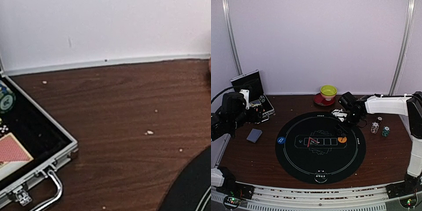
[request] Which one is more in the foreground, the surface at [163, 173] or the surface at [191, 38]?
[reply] the surface at [163, 173]
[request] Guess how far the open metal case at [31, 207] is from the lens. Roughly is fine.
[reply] ~354 mm
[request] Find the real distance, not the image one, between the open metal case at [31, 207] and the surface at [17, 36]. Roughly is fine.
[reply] ~321 mm
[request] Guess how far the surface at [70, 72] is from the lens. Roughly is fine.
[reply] ~553 mm
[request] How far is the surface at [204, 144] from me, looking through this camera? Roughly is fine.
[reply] ~431 mm
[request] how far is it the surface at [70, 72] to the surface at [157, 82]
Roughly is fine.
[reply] ~164 mm
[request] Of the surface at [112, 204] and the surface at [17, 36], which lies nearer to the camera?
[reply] the surface at [112, 204]
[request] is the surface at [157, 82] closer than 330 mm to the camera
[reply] no
